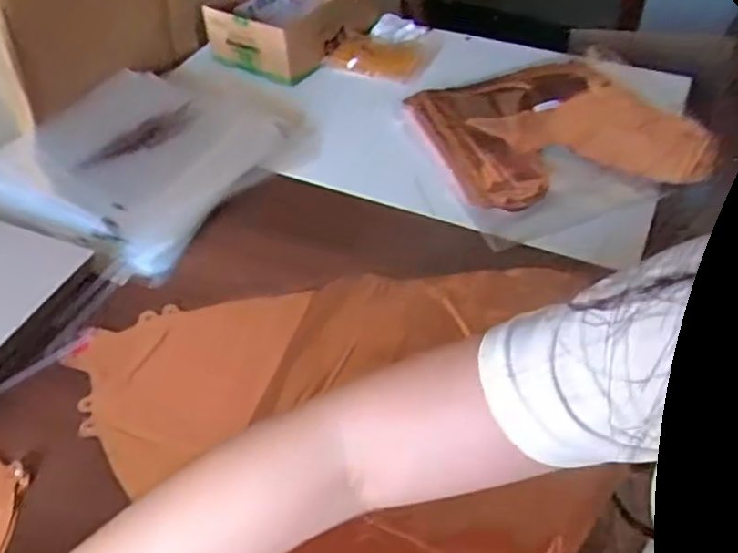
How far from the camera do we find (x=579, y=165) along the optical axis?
0.694 m

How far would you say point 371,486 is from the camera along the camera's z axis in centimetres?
34.2

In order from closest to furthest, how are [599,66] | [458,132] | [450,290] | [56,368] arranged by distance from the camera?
[56,368], [450,290], [458,132], [599,66]

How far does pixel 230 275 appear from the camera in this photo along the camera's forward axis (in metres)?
0.582

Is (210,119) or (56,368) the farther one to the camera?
(210,119)

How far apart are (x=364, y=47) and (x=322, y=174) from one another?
0.253m

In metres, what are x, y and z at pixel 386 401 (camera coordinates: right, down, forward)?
(0.009, 0.063, 0.336)

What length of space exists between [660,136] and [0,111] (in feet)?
2.351

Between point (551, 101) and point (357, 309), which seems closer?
point (357, 309)

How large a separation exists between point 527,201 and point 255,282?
270 millimetres

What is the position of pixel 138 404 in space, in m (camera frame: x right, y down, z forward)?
(-0.174, 0.096, 0.504)

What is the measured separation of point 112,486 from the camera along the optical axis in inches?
17.77

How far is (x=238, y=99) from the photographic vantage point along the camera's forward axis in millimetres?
770

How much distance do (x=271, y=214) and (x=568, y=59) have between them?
48.7 centimetres

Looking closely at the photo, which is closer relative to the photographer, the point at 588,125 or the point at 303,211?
the point at 303,211

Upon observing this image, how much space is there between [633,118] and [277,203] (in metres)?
0.447

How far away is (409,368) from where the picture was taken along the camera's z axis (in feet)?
1.116

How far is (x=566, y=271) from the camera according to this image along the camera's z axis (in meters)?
0.602

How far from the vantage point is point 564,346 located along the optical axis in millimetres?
305

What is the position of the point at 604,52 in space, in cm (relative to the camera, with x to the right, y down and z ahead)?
(31.9, -30.4, 91.1)

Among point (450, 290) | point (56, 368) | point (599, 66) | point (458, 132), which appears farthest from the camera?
point (599, 66)

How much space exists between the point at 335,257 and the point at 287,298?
0.201 ft

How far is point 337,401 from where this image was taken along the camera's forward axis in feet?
1.116
